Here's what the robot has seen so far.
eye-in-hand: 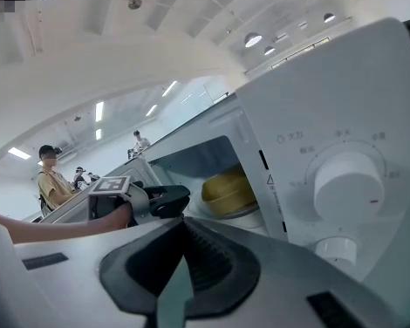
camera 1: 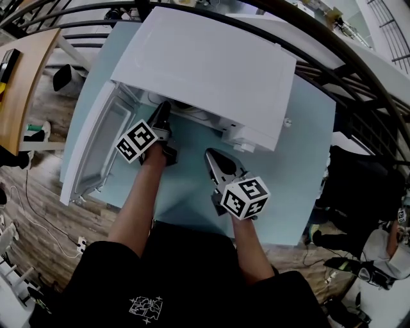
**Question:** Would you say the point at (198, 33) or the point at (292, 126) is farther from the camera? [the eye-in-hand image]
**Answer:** point at (198, 33)

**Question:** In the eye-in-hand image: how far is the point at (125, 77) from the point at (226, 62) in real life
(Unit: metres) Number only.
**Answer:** 3.9

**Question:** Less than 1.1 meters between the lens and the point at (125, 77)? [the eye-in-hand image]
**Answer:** no

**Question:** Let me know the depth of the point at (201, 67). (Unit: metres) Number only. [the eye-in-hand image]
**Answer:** 3.2

